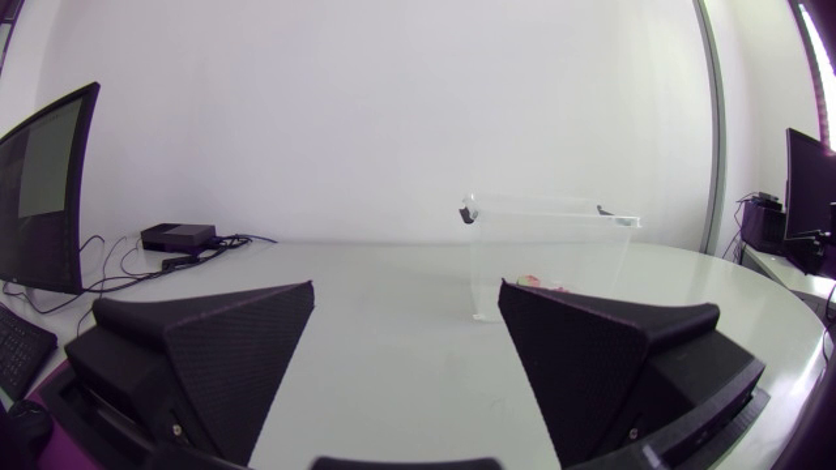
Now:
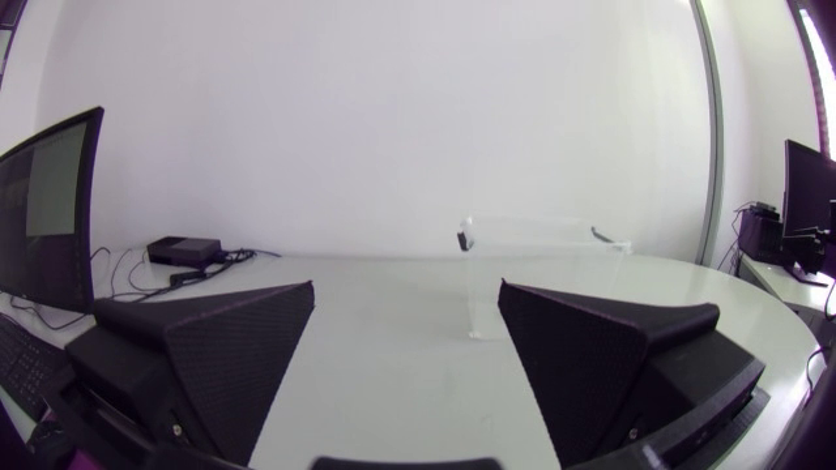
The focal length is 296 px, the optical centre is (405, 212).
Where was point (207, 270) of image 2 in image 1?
[200, 256]
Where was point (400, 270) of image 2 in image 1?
[399, 255]
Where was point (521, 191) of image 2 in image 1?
[524, 174]
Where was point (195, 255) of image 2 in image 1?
[188, 240]
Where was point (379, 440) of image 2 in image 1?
[376, 428]
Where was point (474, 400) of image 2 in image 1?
[481, 384]
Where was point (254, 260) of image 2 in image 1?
[249, 246]
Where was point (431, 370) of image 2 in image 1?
[433, 352]
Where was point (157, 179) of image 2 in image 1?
[152, 166]
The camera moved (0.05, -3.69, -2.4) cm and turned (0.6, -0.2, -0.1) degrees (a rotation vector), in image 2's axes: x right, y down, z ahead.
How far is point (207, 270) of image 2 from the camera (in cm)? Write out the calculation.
In image 1: (200, 256)
Lens distortion: too large to triangulate
Depth: about 66.4 cm
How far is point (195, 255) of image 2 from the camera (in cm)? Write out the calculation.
In image 1: (188, 240)
Lens distortion: too large to triangulate
Depth: about 65.8 cm
